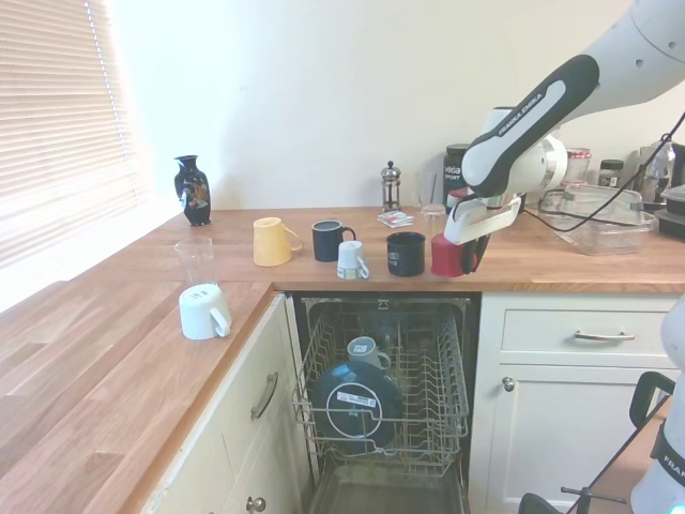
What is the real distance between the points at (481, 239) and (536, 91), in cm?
36.9
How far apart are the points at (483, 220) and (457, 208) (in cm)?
8.2
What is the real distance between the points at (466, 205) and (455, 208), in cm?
2.9
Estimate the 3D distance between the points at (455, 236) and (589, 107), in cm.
32.6
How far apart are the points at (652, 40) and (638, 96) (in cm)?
7.3
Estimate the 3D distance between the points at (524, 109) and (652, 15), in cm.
16.7
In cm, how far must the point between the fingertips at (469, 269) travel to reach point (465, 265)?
2.0
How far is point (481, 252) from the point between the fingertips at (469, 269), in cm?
4.9
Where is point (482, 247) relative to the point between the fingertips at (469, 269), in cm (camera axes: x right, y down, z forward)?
1.9, -4.7, -3.0
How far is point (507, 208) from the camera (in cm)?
88.8
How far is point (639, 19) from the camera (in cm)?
48.1
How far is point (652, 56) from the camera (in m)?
0.486
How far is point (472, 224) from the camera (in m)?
0.828
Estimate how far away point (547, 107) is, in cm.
56.8
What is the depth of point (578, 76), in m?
0.531
